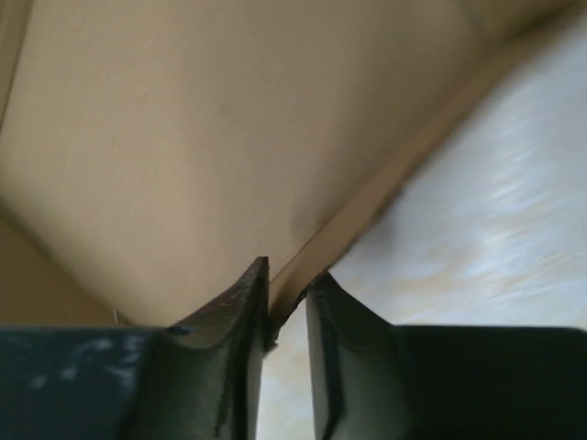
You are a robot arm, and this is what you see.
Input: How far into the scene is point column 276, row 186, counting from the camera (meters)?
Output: Approximately 0.165 meters.
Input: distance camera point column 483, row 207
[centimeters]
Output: Approximately 14.3 centimeters.
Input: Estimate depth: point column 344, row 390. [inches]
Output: Approximately 2.5 inches.
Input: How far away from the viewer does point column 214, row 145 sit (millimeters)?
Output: Approximately 167 millimeters.
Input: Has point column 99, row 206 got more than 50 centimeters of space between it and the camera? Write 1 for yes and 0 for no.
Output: 0
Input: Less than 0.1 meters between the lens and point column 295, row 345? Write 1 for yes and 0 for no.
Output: 0
